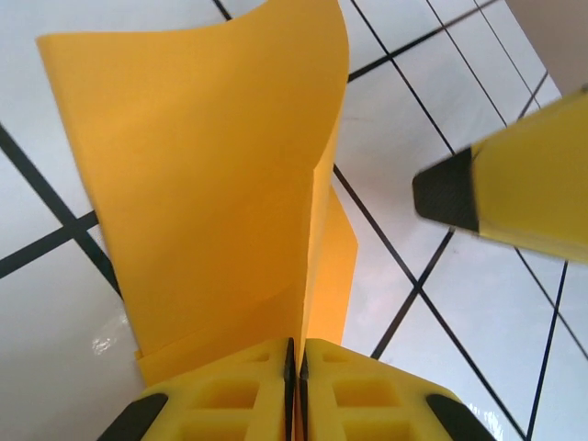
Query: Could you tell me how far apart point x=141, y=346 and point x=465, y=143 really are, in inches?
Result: 9.1
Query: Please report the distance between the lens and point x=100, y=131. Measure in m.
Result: 0.110
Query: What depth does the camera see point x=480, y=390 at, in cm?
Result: 17.3
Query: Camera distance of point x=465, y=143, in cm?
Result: 24.2
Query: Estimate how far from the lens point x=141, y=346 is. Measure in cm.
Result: 9.9
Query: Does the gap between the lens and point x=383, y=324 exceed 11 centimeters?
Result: Yes.
